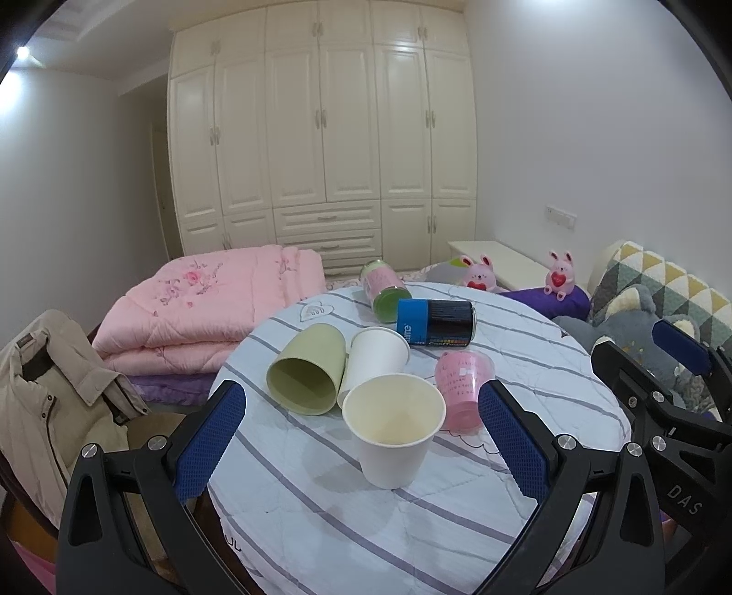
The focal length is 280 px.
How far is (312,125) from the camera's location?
1663 mm

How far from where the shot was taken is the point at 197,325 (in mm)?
783

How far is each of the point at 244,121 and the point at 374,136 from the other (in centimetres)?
94.2

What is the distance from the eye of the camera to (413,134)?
5.798ft

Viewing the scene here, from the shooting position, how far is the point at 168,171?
2.577 m

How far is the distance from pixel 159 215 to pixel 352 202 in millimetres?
2633

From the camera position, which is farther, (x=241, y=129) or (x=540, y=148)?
(x=241, y=129)

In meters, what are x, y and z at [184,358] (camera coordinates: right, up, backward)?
(-0.575, -0.187, -0.785)

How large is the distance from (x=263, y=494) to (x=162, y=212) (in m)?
3.739

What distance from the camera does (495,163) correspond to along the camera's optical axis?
1654mm

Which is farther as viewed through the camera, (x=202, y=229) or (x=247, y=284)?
(x=202, y=229)

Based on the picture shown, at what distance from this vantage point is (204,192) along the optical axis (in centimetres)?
174.8

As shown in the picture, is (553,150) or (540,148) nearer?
(553,150)

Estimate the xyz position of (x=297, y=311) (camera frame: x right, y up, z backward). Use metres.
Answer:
(-0.111, -0.017, -0.498)

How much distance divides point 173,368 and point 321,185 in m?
1.545

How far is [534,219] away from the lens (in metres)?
1.378

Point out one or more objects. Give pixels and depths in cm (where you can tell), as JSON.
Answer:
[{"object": "round table", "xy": [526, 366], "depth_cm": 32.7}, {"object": "green-lidded pink jar", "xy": [383, 291], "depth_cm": 43.1}, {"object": "pink quilt", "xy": [206, 307], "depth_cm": 85.8}, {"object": "blue-black can", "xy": [435, 323], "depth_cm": 36.6}, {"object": "green cup", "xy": [311, 371]}, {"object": "jacket", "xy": [51, 389]}]

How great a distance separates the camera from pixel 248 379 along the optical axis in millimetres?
338
